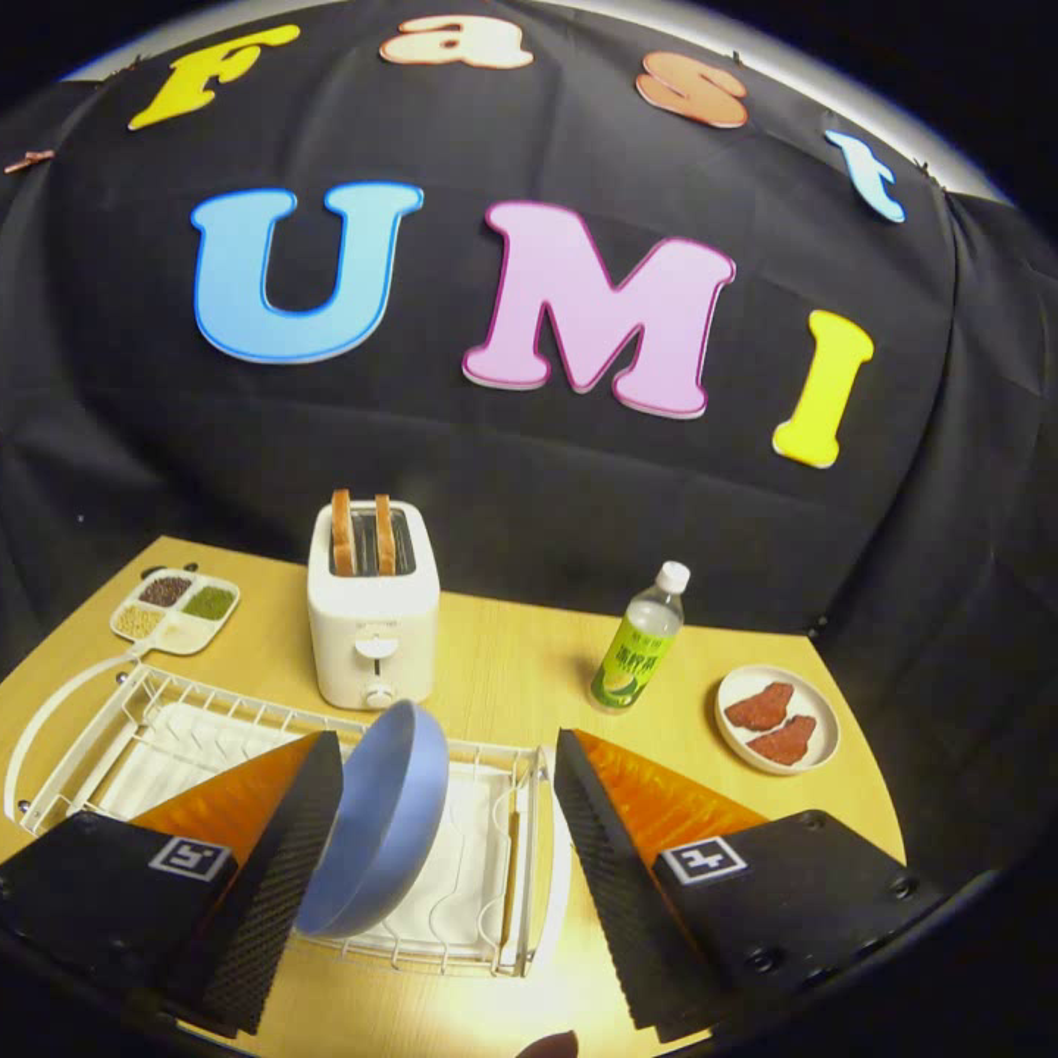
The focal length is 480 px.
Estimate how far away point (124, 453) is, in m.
0.657
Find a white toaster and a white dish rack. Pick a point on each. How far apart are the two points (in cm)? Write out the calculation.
White toaster: at (373, 612), depth: about 39.4 cm
White dish rack: at (178, 729), depth: about 37.9 cm
Difference in the image plane: about 24.8 cm
Depth difference = 39.4 - 37.9 = 1.5 cm
Straight-line distance = sqrt(difference in the image plane^2 + depth difference^2) = sqrt(24.8^2 + 1.5^2) = 24.8 cm
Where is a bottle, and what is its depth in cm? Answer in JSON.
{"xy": [656, 612], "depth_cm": 43.7}
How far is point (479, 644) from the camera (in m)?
0.586
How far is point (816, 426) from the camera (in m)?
0.609
